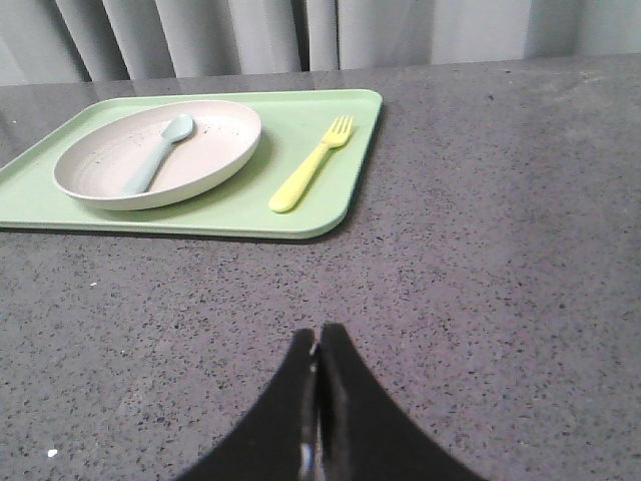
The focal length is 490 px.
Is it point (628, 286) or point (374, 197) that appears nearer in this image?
point (628, 286)

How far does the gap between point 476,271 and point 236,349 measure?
159 mm

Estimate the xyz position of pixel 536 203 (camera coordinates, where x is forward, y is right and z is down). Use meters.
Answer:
(0.367, 0.162, -0.018)

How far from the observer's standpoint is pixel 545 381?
9.83 inches

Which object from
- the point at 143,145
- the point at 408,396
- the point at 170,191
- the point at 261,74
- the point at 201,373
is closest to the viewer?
the point at 408,396

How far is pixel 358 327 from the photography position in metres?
0.295

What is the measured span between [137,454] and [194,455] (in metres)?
0.030

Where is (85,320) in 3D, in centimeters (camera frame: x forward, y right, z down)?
(33.3, -15.5, 6.1)

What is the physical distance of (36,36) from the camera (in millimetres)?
751

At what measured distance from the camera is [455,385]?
10.05 inches

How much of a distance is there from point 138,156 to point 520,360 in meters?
0.408

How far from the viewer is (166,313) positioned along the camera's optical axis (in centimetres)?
32.7

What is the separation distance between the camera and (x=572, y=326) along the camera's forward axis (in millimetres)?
275

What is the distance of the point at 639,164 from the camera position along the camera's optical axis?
39.0 centimetres

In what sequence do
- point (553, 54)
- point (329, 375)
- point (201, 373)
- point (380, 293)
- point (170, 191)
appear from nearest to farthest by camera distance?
point (329, 375) < point (201, 373) < point (380, 293) < point (170, 191) < point (553, 54)

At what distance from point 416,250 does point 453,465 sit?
28.6cm

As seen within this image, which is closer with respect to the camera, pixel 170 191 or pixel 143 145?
pixel 170 191

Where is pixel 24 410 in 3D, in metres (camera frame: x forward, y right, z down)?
(0.280, -0.165, 0.102)

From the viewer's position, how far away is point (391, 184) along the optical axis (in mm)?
416

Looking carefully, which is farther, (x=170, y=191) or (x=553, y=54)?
(x=553, y=54)

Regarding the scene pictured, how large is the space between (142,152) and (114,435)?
1.075 feet

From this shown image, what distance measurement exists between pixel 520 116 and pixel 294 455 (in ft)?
1.585

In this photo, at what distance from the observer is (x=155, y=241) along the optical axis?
39.7 centimetres
